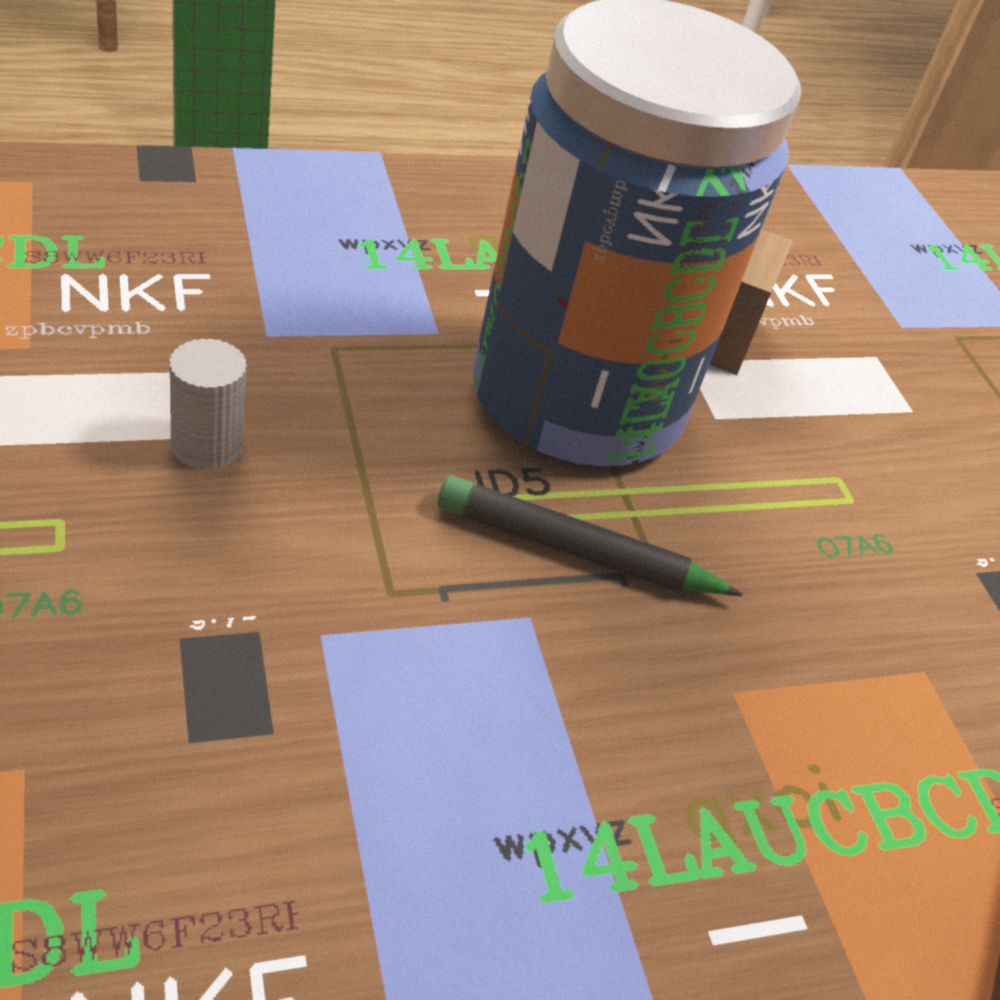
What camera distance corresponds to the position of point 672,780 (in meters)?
0.318

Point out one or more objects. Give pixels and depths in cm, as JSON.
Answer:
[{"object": "pen", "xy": [578, 537], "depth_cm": 35.9}]

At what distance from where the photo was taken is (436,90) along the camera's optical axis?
1.919 m

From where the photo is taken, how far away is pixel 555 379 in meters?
0.366

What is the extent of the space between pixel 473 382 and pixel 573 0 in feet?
6.676

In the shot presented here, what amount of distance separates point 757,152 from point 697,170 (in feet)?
0.055

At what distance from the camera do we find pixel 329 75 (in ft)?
6.207

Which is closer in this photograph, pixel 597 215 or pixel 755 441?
pixel 597 215

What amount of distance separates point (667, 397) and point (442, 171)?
0.587 feet

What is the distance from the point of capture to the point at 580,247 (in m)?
0.334

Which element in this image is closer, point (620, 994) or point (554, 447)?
point (620, 994)

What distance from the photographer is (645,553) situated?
35.8 cm

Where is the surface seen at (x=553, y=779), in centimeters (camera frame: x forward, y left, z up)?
(31.1, -1.3, -7.0)

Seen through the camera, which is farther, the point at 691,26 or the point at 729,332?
the point at 729,332

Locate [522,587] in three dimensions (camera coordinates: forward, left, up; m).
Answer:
(0.354, -0.006, -0.025)

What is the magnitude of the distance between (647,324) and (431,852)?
15.4cm

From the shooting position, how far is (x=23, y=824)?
0.279m

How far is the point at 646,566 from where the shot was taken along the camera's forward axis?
35.7 cm
